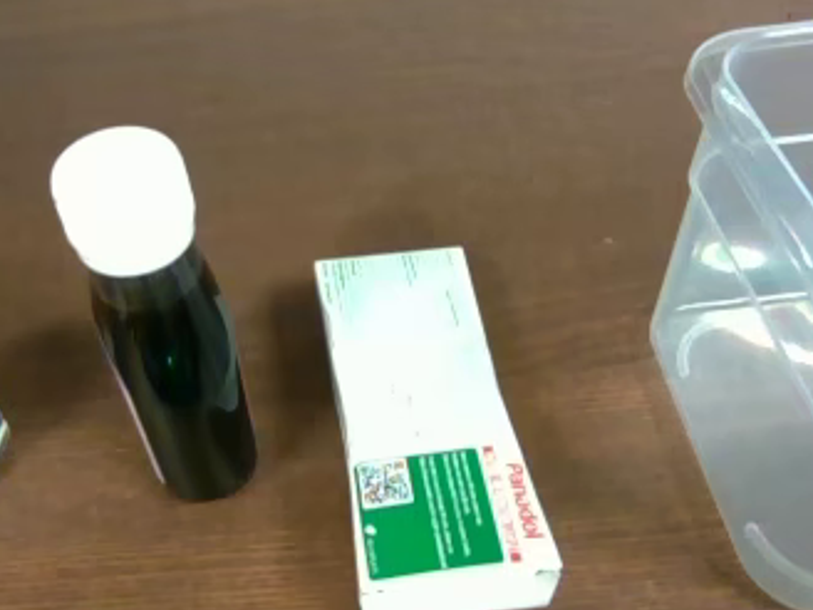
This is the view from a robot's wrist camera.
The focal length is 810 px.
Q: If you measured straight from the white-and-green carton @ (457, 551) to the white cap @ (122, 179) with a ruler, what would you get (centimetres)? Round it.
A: 12 centimetres
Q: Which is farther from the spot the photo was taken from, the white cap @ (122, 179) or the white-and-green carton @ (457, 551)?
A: the white-and-green carton
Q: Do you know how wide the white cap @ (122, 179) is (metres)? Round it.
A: 0.03 metres
